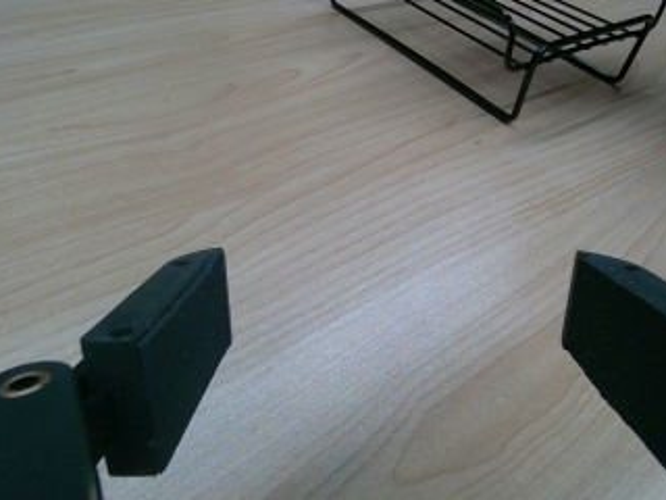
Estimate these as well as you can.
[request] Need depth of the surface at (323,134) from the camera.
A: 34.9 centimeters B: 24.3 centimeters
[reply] B: 24.3 centimeters
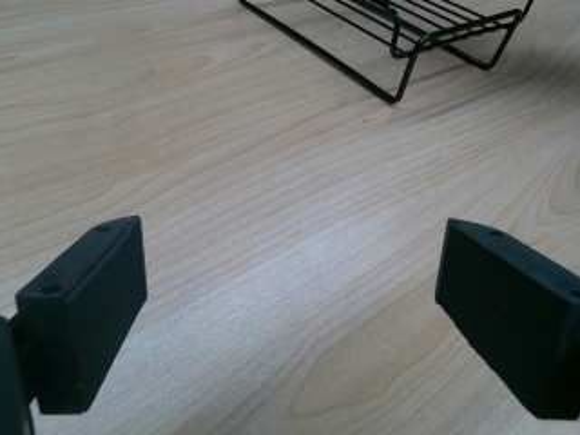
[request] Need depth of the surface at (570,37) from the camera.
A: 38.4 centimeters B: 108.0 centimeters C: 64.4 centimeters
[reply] A: 38.4 centimeters
